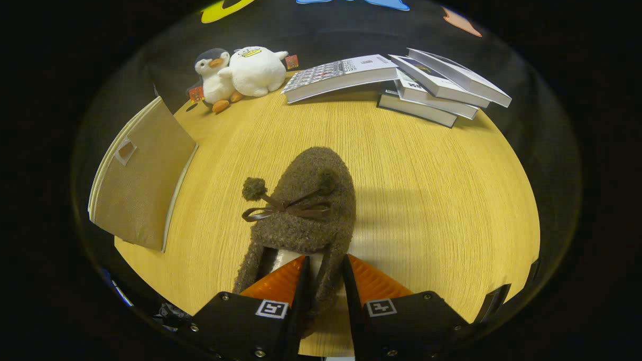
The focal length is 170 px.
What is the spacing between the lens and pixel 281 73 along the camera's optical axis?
0.378 metres

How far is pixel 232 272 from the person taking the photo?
0.174 m

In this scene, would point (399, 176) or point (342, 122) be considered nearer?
point (399, 176)

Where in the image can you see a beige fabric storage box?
[139,189]

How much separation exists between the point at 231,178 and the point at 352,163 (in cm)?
19.2

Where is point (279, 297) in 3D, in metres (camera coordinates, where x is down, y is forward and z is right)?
(0.077, 0.077, -0.025)

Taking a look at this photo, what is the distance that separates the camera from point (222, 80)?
0.331m

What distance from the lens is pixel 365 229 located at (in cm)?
18.4

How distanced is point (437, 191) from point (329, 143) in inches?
6.90

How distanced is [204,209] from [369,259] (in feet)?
0.845

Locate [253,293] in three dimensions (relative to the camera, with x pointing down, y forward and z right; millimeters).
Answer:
(77, 77, -42)

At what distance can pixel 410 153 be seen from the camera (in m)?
0.227

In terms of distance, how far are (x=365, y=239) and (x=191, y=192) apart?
1.011 feet

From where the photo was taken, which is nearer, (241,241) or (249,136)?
(241,241)

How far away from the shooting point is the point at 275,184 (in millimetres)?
237

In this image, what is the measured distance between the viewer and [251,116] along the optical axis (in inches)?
13.74

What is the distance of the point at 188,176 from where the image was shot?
283 mm

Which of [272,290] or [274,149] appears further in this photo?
[274,149]

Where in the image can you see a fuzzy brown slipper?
[300,205]
